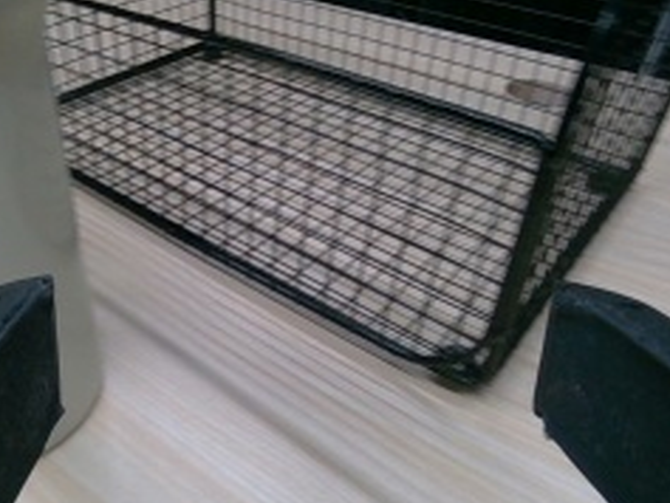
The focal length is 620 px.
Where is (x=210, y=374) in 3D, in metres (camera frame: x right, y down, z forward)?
(-0.047, 0.047, 0.227)

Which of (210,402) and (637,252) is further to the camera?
(637,252)

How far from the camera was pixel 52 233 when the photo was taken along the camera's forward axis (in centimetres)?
16.1

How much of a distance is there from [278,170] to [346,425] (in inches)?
6.74

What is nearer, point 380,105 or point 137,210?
point 137,210

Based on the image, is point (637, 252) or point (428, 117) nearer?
point (637, 252)

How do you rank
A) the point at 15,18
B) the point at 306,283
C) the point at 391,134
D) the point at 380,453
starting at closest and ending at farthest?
the point at 15,18 < the point at 380,453 < the point at 306,283 < the point at 391,134

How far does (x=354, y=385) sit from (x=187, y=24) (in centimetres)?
43.6

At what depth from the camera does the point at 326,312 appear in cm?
25.1

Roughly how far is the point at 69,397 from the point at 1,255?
0.215 feet

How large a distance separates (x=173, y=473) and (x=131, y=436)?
21 mm

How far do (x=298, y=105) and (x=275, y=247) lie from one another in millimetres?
163

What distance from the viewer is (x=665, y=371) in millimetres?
76

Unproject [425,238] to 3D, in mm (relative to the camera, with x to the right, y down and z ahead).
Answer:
(42, -6, 309)

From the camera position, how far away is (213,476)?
0.637 feet

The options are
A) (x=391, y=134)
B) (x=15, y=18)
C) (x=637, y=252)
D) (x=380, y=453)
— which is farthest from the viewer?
(x=391, y=134)

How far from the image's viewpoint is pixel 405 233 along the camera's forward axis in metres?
0.31

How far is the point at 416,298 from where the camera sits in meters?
0.27

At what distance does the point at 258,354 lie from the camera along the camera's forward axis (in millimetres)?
239

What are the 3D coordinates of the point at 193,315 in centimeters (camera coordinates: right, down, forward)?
(-5.9, 2.7, 25.2)

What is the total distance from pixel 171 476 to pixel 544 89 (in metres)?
0.38

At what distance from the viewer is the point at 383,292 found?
10.37 inches

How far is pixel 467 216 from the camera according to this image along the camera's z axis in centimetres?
32.9
